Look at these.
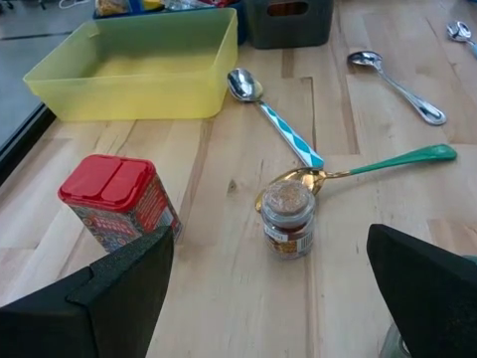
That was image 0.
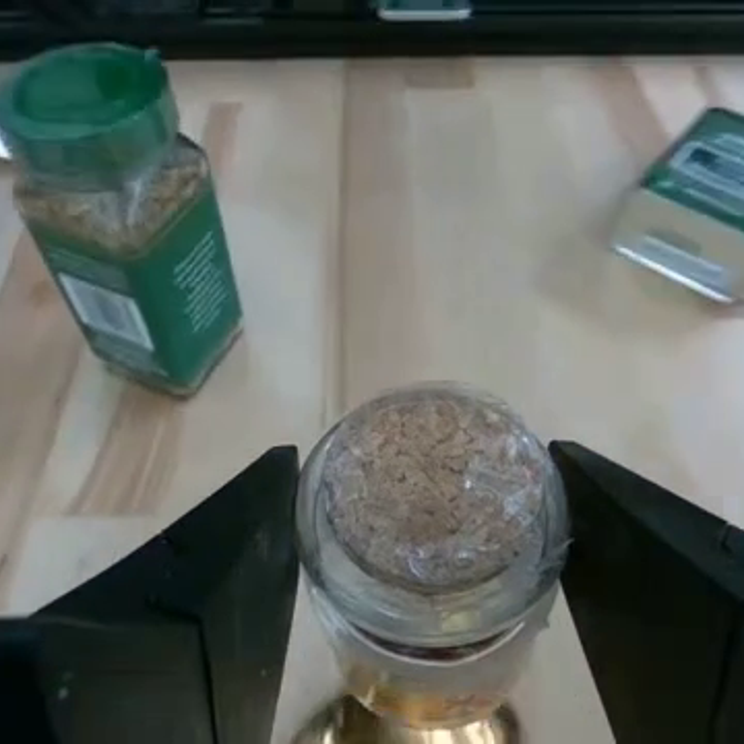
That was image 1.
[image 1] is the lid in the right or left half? Left
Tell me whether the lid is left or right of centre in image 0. Left
